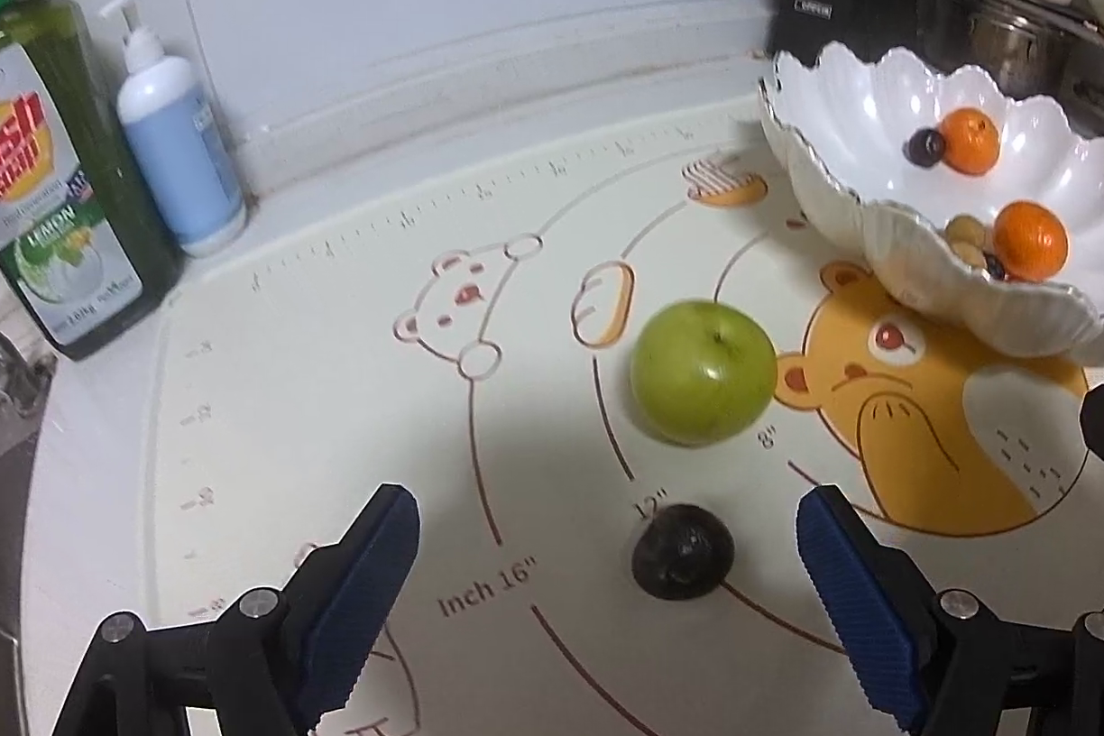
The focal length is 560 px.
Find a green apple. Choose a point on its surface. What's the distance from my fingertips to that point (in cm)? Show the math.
Where the fingertips would meet: pixel (604, 486), depth: about 13.1 cm
Green apple: pixel (703, 371), depth: about 16.5 cm
Ahead = object depth - fingertip depth = 16.5 - 13.1 = 3.4 cm
Right of the fingertips: about 3.0 cm
Down from the fingertips: about -2.6 cm
Total distance = sqrt(ahead^2 + right^2 + down^2) = sqrt(3.4^2 + 3.0^2 + (-2.6)^2) = 5.2 cm
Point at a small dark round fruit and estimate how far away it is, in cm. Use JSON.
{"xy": [683, 551], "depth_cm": 14.4}
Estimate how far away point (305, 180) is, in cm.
36.0
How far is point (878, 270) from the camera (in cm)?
20.3
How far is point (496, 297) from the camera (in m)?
0.254
